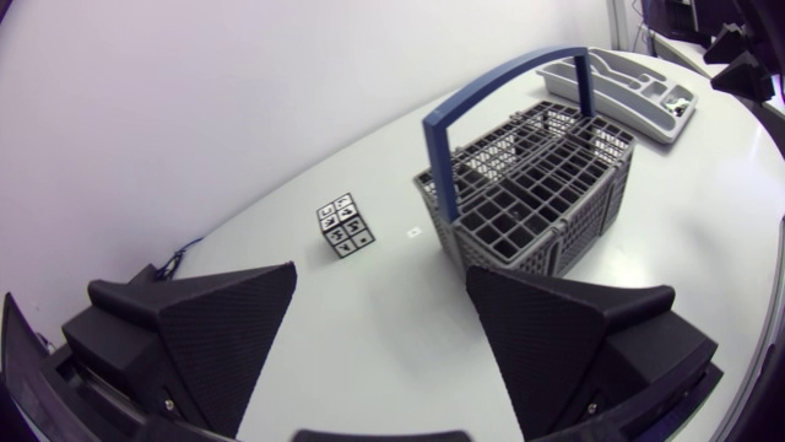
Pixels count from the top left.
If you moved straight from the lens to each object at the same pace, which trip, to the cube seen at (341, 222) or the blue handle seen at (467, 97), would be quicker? the blue handle
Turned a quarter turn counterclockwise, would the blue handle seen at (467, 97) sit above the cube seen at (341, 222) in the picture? yes
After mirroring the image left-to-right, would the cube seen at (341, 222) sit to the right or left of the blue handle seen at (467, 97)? right
